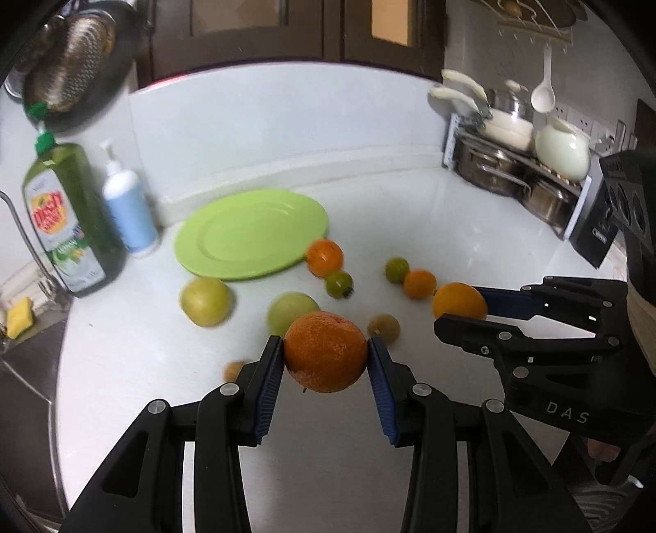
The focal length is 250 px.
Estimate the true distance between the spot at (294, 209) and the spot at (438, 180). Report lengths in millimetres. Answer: 386 mm
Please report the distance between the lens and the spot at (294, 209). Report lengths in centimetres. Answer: 37.7 cm
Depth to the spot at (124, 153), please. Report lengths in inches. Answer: 10.6 in
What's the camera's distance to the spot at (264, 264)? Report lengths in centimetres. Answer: 28.0 cm
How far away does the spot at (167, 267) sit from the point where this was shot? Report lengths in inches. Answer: 11.7 in
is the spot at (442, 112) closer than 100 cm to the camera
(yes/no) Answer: yes
